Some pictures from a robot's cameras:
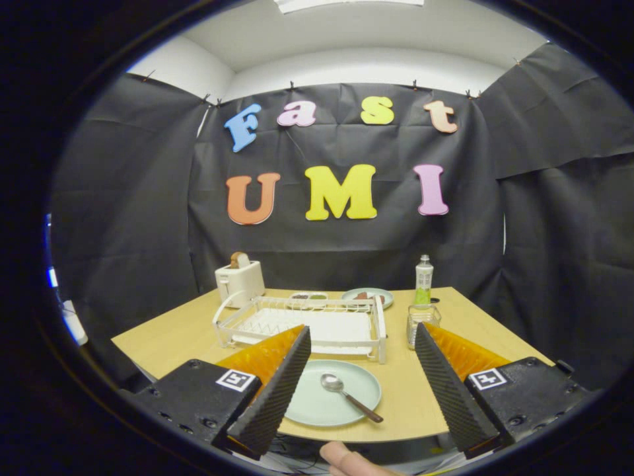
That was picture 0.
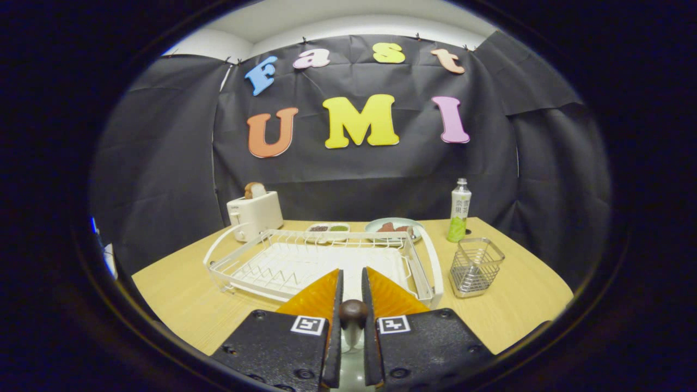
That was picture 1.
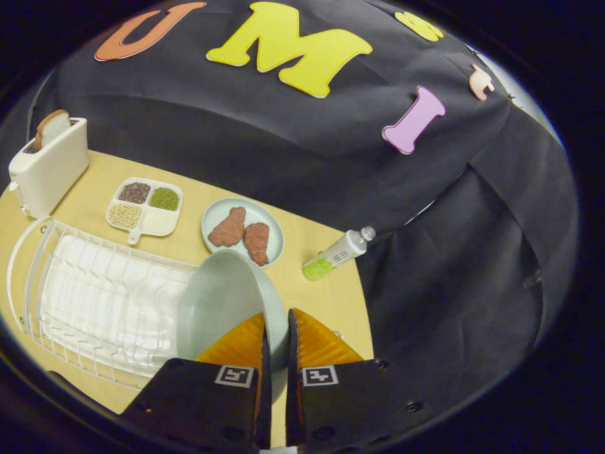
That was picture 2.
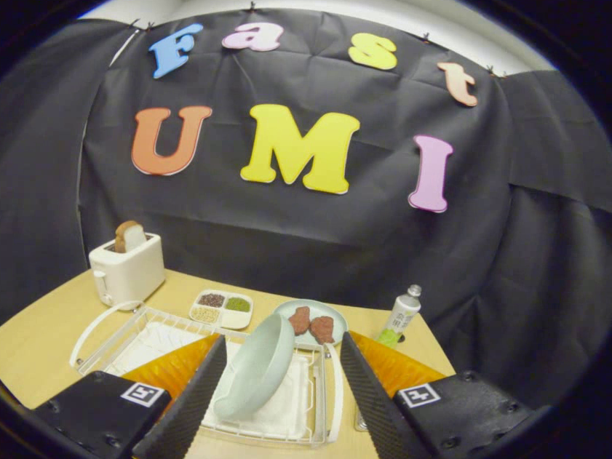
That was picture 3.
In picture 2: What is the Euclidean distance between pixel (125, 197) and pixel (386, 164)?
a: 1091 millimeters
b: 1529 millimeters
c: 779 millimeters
c
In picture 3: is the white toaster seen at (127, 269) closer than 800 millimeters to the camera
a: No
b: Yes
b
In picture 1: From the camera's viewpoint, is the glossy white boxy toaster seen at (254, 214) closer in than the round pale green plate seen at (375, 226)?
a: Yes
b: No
a
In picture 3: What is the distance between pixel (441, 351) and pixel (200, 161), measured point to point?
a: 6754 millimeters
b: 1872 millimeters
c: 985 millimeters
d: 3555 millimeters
c
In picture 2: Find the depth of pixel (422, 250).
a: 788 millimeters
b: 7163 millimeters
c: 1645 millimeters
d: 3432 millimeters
a
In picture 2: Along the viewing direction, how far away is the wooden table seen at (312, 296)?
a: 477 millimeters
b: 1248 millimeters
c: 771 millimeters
a
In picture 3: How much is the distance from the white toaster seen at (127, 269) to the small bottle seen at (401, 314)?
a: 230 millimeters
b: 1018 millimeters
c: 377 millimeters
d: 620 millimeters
d
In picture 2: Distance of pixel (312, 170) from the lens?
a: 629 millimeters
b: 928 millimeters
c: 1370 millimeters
a
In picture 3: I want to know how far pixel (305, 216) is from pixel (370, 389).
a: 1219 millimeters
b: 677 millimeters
b
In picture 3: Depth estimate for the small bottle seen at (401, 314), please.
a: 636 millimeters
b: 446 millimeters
b
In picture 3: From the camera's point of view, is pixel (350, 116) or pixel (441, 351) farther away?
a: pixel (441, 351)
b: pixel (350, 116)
b
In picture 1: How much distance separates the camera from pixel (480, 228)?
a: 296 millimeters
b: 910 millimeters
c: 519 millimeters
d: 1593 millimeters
c
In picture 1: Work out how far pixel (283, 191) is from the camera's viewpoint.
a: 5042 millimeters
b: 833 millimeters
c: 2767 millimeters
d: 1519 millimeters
b
